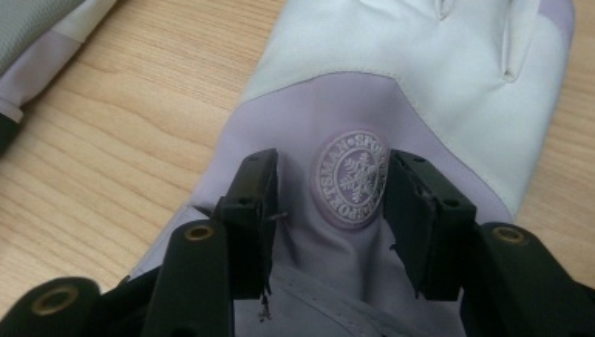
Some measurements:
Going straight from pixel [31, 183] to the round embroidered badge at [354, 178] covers fourteen centimetres.
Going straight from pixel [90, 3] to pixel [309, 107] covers thirteen centimetres.
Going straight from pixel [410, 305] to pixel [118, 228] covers eleven centimetres.
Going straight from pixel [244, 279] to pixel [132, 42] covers fourteen centimetres.
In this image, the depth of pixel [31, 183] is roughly fourteen centimetres.
